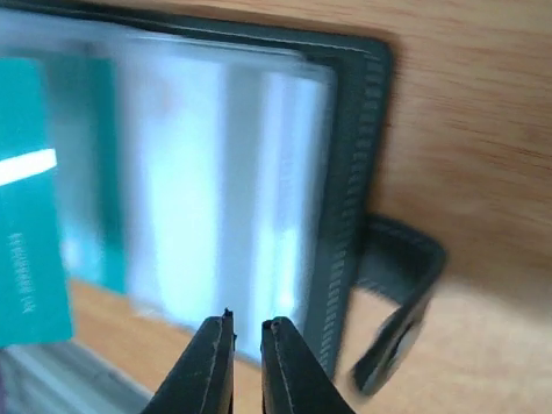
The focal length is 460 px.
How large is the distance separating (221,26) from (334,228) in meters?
0.058

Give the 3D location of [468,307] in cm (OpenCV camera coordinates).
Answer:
(4.5, 2.4, 11.2)

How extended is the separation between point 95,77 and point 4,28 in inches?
1.81

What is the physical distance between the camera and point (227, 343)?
8.2 centimetres

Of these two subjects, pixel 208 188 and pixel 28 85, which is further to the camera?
pixel 208 188

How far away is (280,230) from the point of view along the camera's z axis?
0.122m

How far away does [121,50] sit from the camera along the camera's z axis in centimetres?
12.6

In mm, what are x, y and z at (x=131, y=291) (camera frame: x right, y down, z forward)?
(-51, 30, 162)

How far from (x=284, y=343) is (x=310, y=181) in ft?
0.145

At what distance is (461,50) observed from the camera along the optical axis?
0.305 feet

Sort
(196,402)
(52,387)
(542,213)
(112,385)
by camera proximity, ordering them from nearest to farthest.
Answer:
(196,402), (542,213), (112,385), (52,387)

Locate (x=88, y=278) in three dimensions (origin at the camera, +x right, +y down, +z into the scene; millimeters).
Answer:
(-71, 27, 170)

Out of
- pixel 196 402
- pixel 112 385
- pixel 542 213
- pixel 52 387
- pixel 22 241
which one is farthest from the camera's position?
pixel 52 387

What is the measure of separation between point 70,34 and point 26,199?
0.055 meters

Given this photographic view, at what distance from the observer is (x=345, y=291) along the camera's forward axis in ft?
0.398

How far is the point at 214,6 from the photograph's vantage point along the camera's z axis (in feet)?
0.383

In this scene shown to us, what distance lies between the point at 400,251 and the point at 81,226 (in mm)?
111

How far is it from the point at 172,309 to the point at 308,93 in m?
0.090

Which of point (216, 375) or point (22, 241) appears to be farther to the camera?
point (22, 241)

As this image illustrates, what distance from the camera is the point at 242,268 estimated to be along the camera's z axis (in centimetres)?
13.4

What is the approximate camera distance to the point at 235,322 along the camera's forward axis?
0.143 m

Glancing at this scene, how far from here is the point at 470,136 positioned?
98 mm
